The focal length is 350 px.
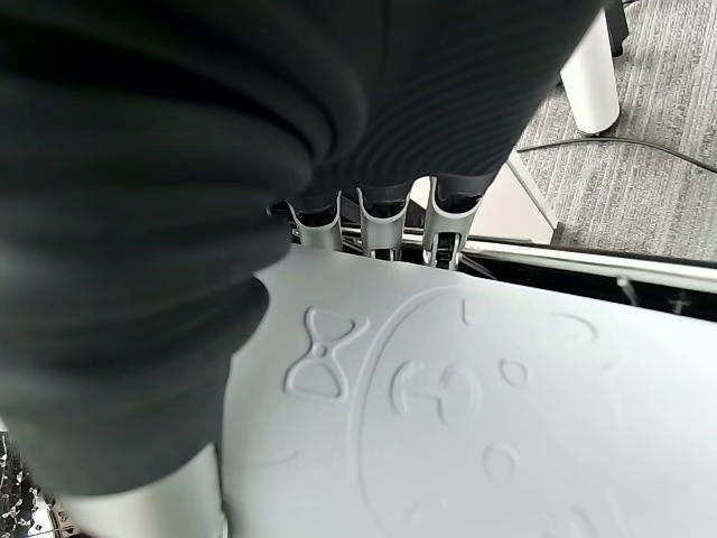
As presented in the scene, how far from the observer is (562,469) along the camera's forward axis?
0.076 m

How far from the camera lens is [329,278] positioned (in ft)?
0.374

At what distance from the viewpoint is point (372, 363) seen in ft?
0.309

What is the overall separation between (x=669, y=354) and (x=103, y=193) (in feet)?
0.404

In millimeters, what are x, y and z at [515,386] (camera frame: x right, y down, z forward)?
(43, 24, 87)

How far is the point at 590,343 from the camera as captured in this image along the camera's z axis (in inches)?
3.61

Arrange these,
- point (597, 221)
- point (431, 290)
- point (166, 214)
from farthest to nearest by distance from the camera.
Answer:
point (597, 221) > point (431, 290) > point (166, 214)

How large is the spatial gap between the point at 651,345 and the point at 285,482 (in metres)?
0.097

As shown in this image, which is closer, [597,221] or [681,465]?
[681,465]

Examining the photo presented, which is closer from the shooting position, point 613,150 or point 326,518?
point 326,518

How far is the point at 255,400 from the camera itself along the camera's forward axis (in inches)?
3.58

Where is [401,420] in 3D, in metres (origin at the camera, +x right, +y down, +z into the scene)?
(0.014, 0.032, 0.085)

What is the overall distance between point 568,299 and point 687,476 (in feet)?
0.153

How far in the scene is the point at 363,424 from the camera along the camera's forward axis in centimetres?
8.5

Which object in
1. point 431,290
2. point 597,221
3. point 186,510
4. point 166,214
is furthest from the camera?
point 597,221

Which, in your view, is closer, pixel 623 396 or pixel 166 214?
pixel 166 214

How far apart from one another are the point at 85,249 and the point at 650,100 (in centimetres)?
107.9

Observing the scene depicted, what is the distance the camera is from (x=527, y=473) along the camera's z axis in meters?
0.076

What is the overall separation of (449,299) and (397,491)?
0.176 feet

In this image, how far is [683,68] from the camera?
0.733 metres

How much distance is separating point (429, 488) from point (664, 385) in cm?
6.1

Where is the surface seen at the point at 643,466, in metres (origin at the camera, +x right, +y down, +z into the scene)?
(0.064, 0.038, 0.074)

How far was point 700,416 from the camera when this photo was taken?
0.078m
